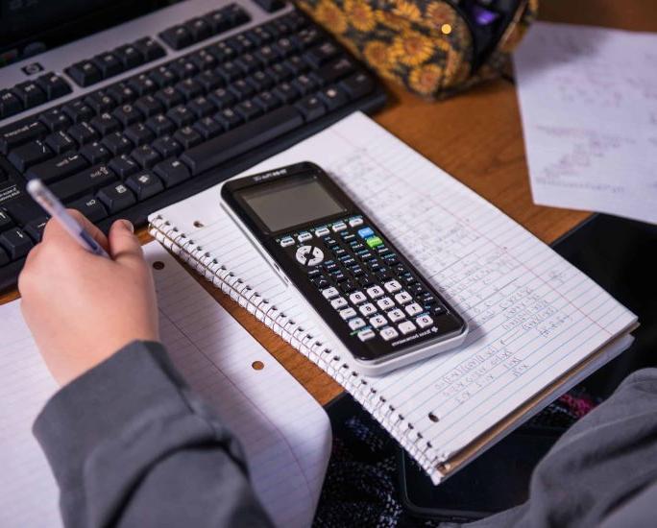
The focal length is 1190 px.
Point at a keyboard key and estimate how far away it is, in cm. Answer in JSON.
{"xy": [242, 139], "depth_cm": 99.5}
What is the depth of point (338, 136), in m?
1.033
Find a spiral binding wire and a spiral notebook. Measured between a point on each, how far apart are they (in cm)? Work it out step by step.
Spiral binding wire: at (302, 342), depth ≈ 86.2 cm
Spiral notebook: at (461, 263), depth ≈ 93.5 cm
Offset in the image plane ≈ 13.6 cm
Depth offset = 93.5 − 86.2 = 7.3 cm
Total distance = √(offset in the image plane² + depth offset²) = √(13.6² + 7.3²) = 15.4 cm
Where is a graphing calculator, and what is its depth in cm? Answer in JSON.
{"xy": [344, 268], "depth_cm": 89.0}
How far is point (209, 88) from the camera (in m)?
1.024
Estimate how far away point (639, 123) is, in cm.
112.0
